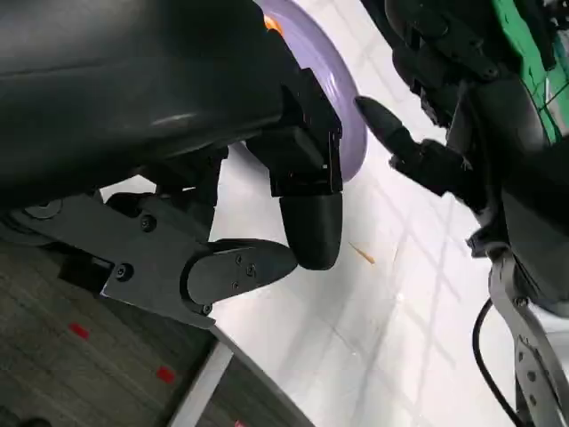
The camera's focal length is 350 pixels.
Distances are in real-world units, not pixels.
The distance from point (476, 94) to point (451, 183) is 2 inches.
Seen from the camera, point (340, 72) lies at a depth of 15 inches.
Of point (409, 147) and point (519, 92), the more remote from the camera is point (409, 147).
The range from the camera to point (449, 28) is 9 inches.
